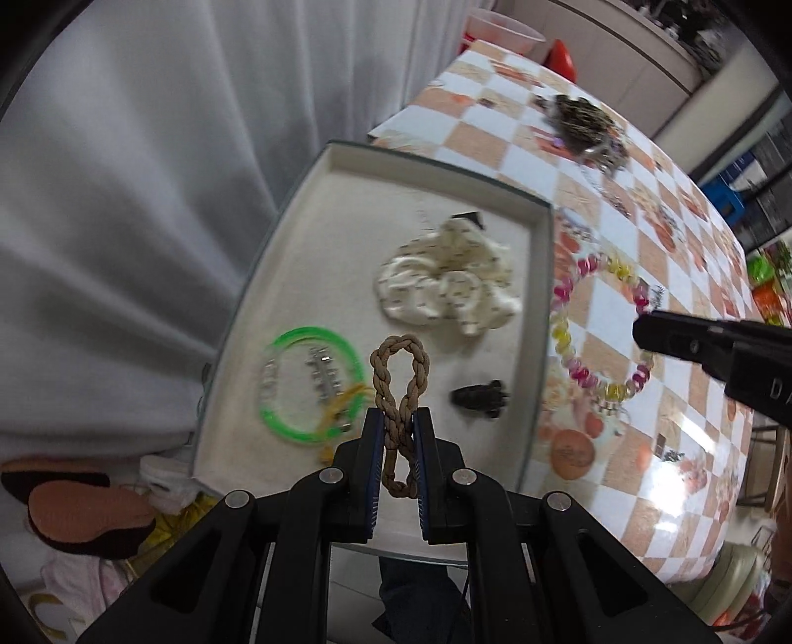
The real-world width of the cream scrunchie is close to 9.0 cm.
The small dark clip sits 19.7 cm from the camera.
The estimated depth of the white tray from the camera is 23.5 cm.
